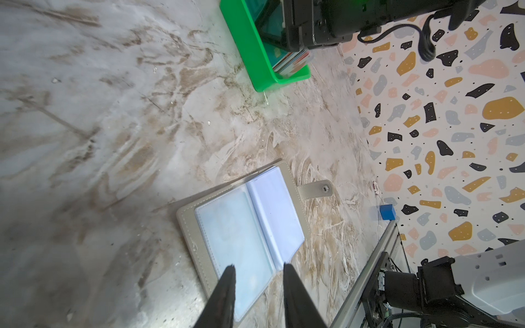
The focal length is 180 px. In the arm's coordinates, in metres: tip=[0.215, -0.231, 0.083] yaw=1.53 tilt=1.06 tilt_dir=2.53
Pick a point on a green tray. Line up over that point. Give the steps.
Green tray: pixel (249, 48)
Where the gripper would land: (195, 269)
Offset right in the image ≈ 0.034 m
Offset up in the image ≈ 0.229 m
Image right, in the arm's axes = (cos(yaw), sin(yaw)) = (cos(1.53), sin(1.53)) = (0.041, 0.999)
Image up, in the arm's axes = (-sin(yaw), cos(yaw)) = (-0.999, 0.041)
Move = offset right × image right + offset up × image up = 0.034 × (0.041, 0.999) + 0.229 × (-0.999, 0.041) = (-0.227, 0.043) m
Goal = tip + move = (0.215, -0.231) + (-0.227, 0.043) = (-0.012, -0.188) m
Distance to move = √((-0.227)² + 0.043²) = 0.231 m
Already lined up (within 0.02 m)? 0.231 ≥ 0.02, so no
